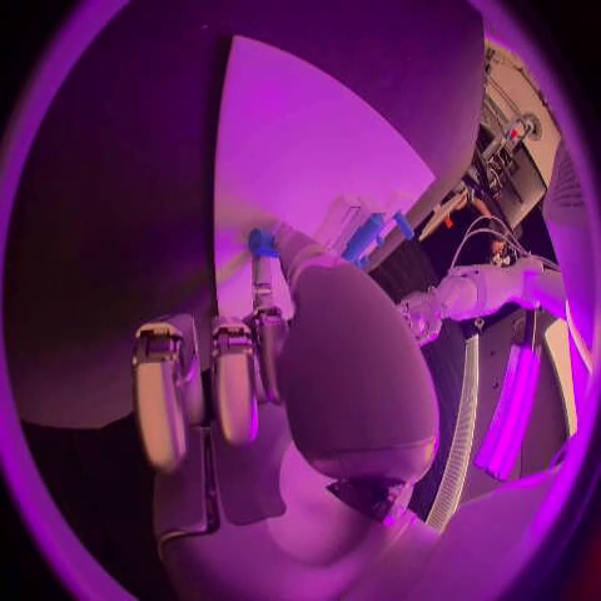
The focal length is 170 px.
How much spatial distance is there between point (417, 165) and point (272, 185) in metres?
0.214

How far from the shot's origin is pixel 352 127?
86mm

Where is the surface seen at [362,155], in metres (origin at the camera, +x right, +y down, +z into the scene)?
(0.054, -0.094, 0.112)

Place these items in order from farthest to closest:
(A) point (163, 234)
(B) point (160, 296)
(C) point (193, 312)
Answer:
(C) point (193, 312) → (B) point (160, 296) → (A) point (163, 234)

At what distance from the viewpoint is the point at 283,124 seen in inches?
2.64

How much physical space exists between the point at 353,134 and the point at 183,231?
12.3 centimetres

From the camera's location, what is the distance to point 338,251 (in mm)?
202

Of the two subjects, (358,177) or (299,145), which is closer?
(299,145)

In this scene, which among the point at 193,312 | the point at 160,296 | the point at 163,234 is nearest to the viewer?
the point at 163,234

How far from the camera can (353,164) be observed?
11.6 cm

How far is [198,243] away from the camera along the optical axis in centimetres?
9.9

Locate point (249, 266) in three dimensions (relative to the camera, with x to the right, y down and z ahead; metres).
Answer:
(-0.042, -0.025, 0.147)

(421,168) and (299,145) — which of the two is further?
(421,168)

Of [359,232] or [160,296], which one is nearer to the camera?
[160,296]

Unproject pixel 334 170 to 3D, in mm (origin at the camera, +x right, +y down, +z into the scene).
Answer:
(30, -79, 112)

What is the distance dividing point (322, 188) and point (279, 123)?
62mm

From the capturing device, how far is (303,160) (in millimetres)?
92

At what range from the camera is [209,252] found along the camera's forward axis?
0.112m

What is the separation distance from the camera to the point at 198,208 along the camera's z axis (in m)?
0.081

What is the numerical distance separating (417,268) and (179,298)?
6.592ft

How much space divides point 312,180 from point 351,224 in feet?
0.248

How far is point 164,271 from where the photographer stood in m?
0.096

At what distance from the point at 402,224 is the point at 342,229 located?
15.2 cm
